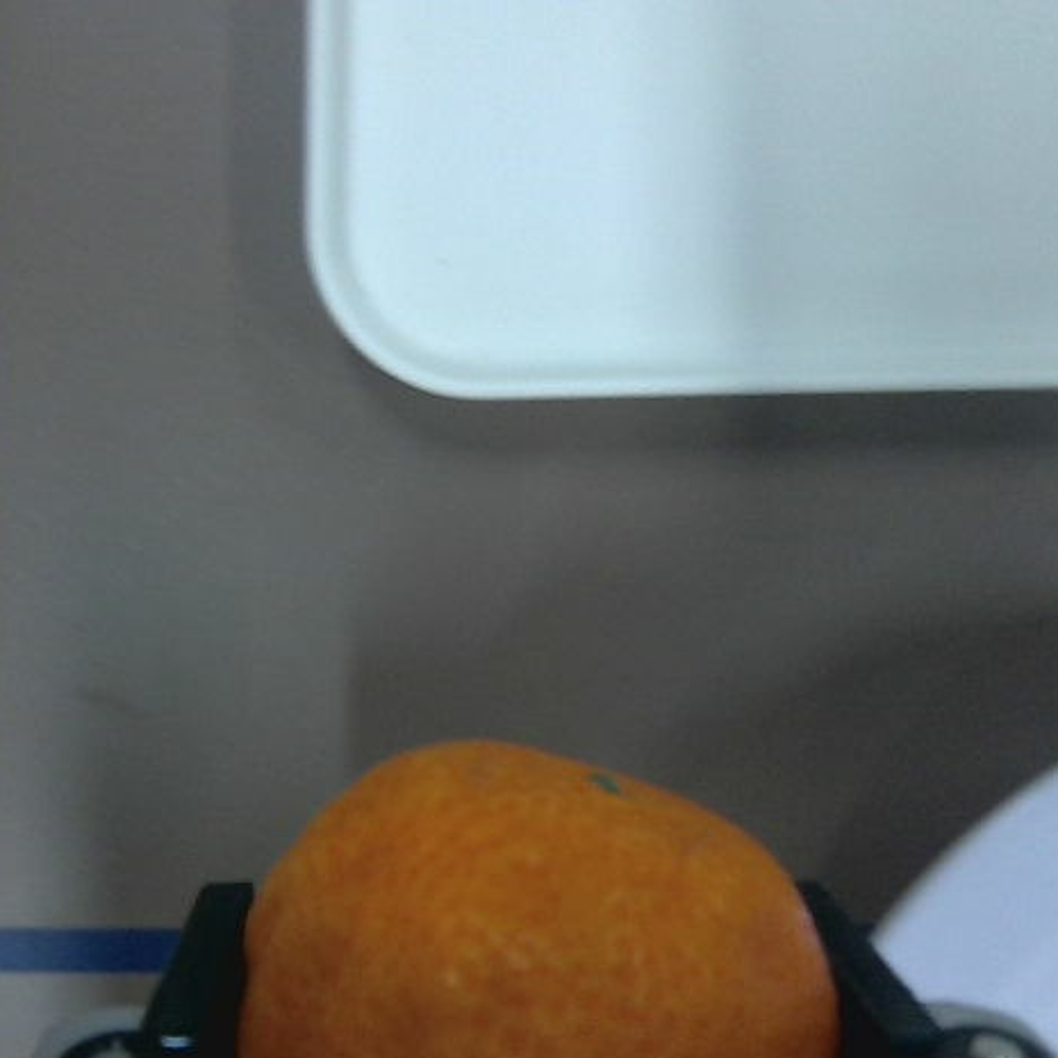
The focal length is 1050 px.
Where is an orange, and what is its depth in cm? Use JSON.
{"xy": [499, 920], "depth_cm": 12.7}
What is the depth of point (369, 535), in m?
0.22
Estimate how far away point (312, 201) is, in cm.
20.7
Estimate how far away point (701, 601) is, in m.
0.22
